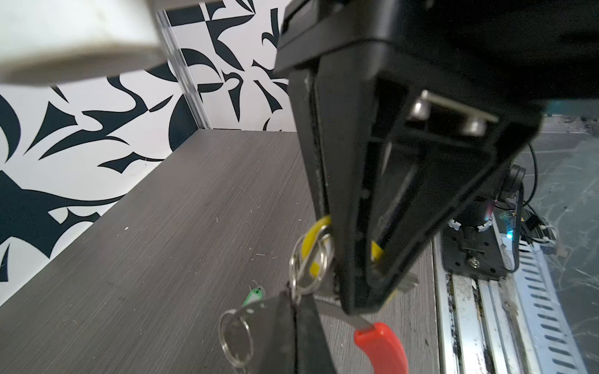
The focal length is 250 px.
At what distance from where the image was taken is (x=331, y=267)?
0.286ft

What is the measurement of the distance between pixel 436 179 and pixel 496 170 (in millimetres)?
16

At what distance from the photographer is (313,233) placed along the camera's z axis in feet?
0.277

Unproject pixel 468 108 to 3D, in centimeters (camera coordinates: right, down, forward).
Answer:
(4.3, -1.9, 6.3)

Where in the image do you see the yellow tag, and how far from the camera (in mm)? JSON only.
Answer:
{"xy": [315, 247], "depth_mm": 84}

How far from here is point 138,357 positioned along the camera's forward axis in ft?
1.171

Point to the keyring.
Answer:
(294, 263)

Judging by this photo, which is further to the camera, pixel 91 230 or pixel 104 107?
pixel 104 107

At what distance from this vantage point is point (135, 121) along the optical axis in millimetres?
679

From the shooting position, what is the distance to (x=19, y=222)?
1.614 ft

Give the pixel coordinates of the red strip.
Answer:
(385,356)

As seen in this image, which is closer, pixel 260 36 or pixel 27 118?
pixel 27 118

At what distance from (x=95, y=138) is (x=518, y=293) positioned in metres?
0.854

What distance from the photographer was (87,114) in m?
0.571

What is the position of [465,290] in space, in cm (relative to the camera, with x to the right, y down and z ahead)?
(21.8, 12.6, 34.6)

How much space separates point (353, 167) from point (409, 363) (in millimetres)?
327

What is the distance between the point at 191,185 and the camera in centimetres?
62.1

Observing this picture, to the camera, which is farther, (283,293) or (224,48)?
(224,48)

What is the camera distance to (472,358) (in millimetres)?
297

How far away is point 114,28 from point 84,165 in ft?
2.389
